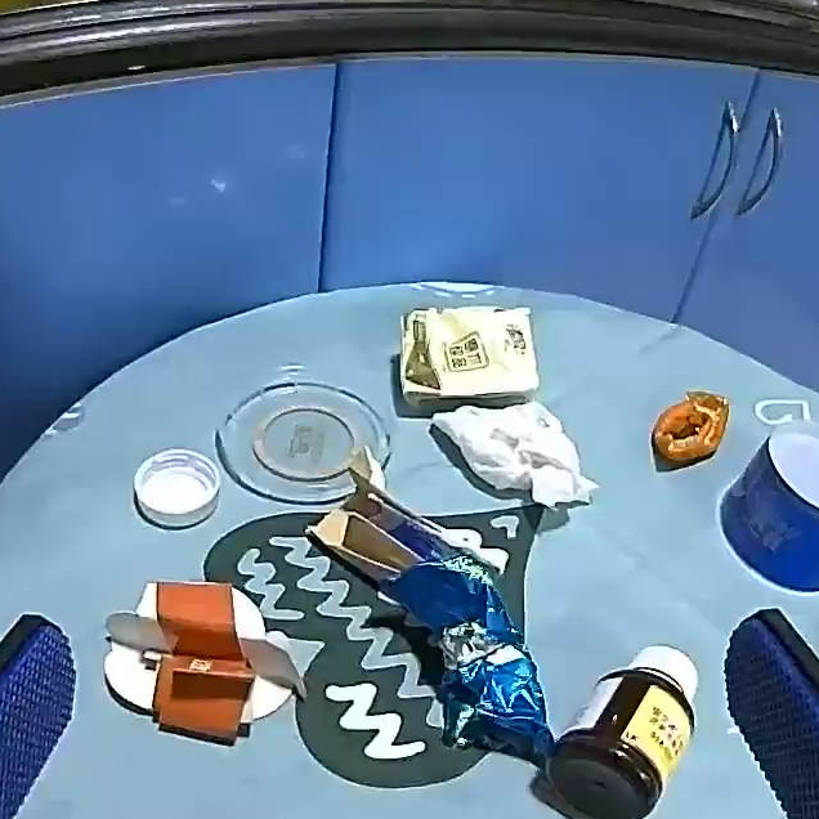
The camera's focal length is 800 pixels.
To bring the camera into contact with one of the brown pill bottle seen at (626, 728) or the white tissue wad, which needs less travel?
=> the brown pill bottle
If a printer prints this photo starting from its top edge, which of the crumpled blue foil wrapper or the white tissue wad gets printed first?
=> the white tissue wad
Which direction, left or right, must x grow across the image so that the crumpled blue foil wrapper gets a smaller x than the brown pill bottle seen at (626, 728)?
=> right
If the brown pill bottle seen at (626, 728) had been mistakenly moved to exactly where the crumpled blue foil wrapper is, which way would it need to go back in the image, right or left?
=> right
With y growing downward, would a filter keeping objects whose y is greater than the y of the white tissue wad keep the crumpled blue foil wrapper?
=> yes
